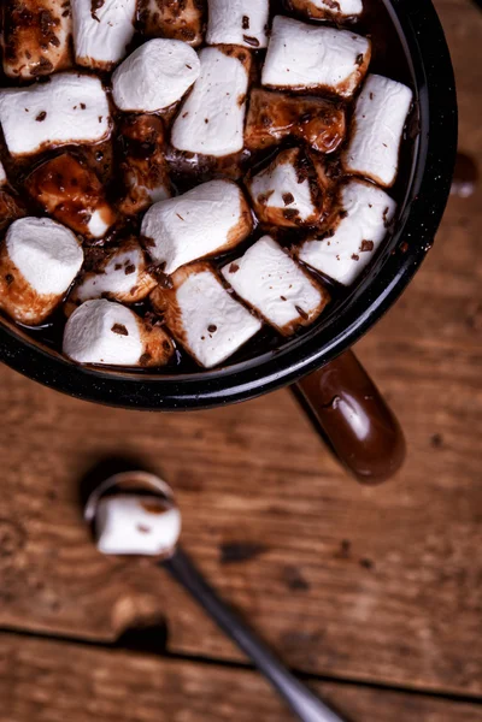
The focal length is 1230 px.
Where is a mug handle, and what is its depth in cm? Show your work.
Location: (353, 419)
Endpoints: (321, 368), (391, 475)
Span in pixels = sqrt((391 - 321)**2 + (475 - 368)**2) = 128 px
Real span ~ 1.9 cm
Distance from the camera = focal length * real span / span in pixels = 1230 * 1.9 / 128 = 18.3 cm
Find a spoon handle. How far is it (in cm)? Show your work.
Location: (247, 640)
Endpoints: (170, 558), (322, 720)
Span in pixels = sqrt((322 - 170)**2 + (720 - 558)**2) = 222 px
Real span ~ 4.1 cm
Distance from the camera = focal length * real span / span in pixels = 1230 * 4.1 / 222 = 22.7 cm
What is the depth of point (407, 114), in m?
0.172
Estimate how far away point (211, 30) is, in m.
0.167
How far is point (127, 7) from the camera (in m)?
0.169
